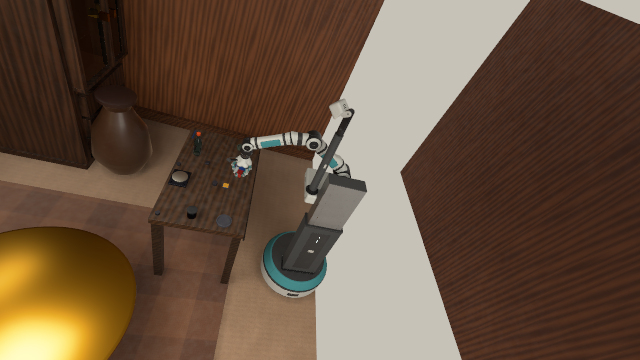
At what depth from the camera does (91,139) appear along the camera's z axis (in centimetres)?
263.4

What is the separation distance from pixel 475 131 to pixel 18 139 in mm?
4467

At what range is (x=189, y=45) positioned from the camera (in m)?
3.002

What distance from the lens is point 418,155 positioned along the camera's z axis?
4.286m

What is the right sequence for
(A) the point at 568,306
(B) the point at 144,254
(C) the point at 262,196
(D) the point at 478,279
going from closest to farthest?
(A) the point at 568,306
(B) the point at 144,254
(D) the point at 478,279
(C) the point at 262,196

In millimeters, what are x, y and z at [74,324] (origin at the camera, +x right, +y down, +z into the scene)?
(-1370, 807, 1632)

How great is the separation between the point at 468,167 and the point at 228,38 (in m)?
2.922

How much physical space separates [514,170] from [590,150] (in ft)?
1.994

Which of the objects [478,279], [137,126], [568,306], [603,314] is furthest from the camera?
[478,279]

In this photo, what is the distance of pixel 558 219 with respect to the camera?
7.444 ft

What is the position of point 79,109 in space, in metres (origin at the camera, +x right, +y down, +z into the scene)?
(-2.013, -0.590, 2.447)

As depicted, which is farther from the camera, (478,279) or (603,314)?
(478,279)

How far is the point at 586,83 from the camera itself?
2.299m

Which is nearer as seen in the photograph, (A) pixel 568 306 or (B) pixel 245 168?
(B) pixel 245 168

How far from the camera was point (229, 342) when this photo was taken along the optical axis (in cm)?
223.4

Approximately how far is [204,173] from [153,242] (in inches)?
23.36

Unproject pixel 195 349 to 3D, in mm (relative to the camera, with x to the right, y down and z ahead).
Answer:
(-900, 1225, 2114)

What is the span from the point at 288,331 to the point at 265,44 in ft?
8.993

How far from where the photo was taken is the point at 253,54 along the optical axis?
10.125 ft

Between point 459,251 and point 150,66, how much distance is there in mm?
3869

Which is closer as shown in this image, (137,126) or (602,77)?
(602,77)

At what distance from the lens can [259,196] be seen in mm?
3321

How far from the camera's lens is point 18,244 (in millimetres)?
1799
